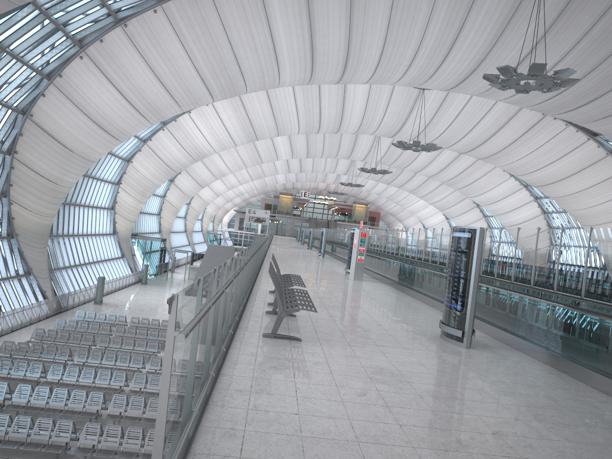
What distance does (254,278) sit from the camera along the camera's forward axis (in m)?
13.7

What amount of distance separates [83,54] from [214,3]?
6.84 metres

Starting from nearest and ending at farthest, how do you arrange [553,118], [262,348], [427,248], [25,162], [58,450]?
[262,348] < [58,450] < [427,248] < [25,162] < [553,118]

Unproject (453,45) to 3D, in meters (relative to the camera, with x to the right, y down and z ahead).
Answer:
(8.02, -10.00, 28.74)

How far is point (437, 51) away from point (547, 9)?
18.9 ft

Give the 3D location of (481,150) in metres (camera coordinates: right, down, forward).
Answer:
(16.68, -7.53, 50.40)

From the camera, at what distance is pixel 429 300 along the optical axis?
13579 millimetres

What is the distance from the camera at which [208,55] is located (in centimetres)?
2786

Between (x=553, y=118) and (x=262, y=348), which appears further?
(x=553, y=118)

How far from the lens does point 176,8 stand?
81.9 feet

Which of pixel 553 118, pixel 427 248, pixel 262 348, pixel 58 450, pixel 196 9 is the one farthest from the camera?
pixel 553 118

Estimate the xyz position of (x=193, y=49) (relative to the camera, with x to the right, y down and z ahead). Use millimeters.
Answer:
(-5754, -9252, 27212)

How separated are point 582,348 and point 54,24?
2323cm

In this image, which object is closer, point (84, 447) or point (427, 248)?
point (84, 447)

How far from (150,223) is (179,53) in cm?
3787

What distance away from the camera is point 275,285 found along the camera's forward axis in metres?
7.17

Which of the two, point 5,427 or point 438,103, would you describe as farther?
point 438,103

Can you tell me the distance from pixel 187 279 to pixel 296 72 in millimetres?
28610

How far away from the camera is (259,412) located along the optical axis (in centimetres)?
423

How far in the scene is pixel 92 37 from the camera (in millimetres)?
25017

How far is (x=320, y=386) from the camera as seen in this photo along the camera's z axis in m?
5.15

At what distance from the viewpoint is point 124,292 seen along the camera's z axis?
42.0m

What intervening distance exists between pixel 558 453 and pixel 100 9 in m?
25.1
